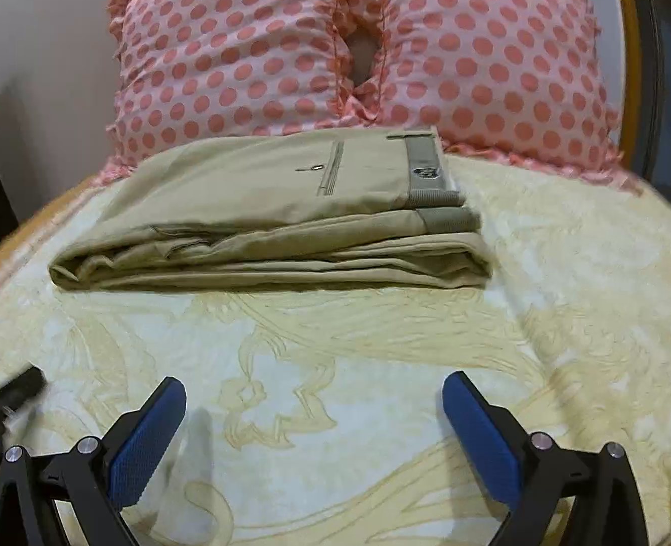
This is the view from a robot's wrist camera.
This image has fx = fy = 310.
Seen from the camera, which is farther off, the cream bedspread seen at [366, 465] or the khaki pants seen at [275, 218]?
the khaki pants

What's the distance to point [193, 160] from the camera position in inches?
11.9 inches

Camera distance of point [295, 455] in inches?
3.9 inches

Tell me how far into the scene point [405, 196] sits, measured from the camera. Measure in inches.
7.2 inches

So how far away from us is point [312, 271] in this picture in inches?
6.7 inches

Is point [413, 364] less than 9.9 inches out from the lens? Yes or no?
yes

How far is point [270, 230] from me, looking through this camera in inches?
6.9 inches

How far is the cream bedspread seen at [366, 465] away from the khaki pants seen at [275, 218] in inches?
5.4 inches

